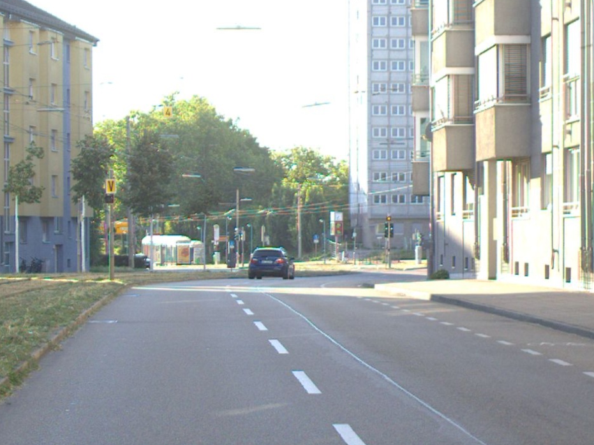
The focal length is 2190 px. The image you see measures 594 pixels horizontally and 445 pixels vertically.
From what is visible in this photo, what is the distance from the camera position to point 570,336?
95.7 ft

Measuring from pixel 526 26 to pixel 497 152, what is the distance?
4127mm

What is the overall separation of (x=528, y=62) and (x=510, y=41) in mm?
672

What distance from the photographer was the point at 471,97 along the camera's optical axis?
6323 cm

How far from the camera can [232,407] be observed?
18.1m

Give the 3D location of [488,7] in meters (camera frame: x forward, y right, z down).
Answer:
(63.19, 5.51, -6.14)

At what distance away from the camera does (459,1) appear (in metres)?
64.6

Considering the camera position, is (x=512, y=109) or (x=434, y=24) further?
(x=434, y=24)

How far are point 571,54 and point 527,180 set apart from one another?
7807mm

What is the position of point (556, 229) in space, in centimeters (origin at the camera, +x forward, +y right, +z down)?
(5182, 614, 16)

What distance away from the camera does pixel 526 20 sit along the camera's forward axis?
173 ft

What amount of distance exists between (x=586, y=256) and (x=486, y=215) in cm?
1854

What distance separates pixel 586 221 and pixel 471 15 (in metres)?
16.5

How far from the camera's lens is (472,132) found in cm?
6312

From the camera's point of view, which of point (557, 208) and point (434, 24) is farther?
point (434, 24)

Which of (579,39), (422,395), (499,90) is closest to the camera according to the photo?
(422,395)

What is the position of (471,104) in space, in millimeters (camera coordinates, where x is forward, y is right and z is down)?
(63259, 5048, -3375)

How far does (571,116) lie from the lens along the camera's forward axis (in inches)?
1945

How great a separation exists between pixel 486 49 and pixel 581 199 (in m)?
15.7

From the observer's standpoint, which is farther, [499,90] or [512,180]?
[512,180]

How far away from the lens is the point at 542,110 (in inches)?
2078

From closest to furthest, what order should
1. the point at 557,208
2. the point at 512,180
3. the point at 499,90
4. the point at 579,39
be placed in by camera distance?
1. the point at 579,39
2. the point at 557,208
3. the point at 499,90
4. the point at 512,180

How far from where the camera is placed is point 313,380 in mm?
20960
